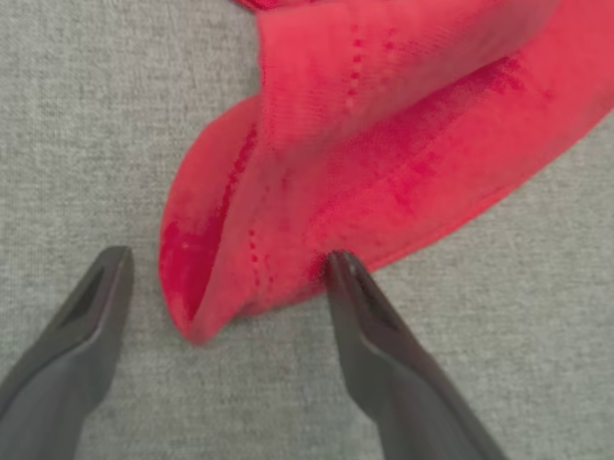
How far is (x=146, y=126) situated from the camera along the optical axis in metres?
0.11

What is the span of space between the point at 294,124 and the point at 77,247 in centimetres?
5.5

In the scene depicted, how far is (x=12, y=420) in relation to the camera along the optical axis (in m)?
0.06

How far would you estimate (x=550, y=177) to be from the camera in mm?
143

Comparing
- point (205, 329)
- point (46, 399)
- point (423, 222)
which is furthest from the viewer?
point (423, 222)

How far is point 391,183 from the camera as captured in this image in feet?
0.38

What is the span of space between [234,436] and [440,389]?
0.140ft

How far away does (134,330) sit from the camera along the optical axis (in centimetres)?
9.3

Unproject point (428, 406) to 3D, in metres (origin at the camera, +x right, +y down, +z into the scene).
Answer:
(0.017, 0.025, 0.073)

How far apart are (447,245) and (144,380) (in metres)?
0.08

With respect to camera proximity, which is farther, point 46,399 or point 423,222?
point 423,222

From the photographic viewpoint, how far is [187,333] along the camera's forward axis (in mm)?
92

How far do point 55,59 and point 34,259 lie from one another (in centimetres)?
4.9

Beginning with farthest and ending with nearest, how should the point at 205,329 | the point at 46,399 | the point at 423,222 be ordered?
the point at 423,222 > the point at 205,329 > the point at 46,399

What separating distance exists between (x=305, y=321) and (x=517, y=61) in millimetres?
88

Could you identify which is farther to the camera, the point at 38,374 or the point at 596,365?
the point at 596,365

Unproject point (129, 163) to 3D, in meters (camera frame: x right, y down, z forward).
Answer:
(-0.039, -0.015, 0.103)

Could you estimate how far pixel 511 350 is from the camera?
0.405ft

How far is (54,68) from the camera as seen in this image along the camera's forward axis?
0.10 m

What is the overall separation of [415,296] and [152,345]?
0.06m

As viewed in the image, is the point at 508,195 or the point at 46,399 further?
the point at 508,195

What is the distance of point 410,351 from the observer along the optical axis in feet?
0.27

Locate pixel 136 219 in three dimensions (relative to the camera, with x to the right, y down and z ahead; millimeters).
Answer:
(-36, -2, 100)
